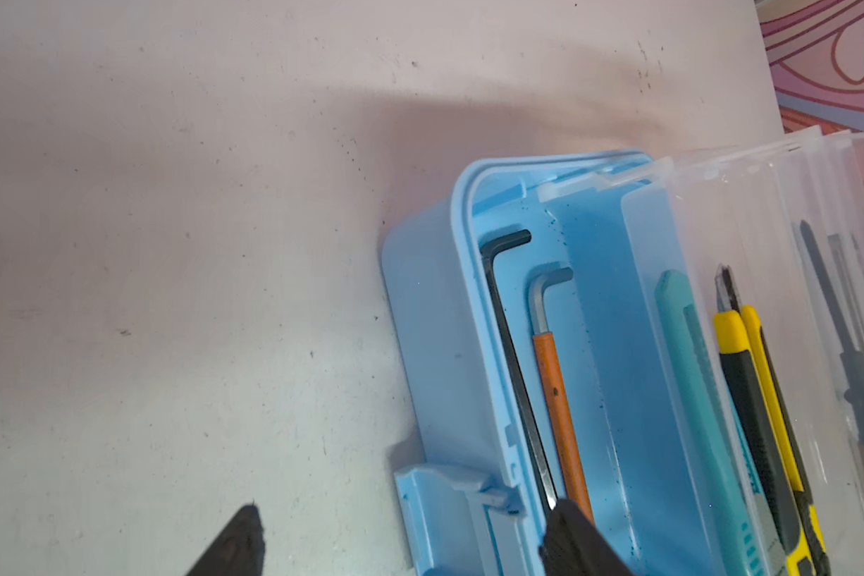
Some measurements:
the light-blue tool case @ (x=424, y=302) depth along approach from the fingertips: 10.7 cm
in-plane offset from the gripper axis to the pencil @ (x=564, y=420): right: 9.3 cm and down: 10.4 cm
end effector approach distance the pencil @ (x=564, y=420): 13.7 cm
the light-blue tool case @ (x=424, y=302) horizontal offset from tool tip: right: 1.2 cm
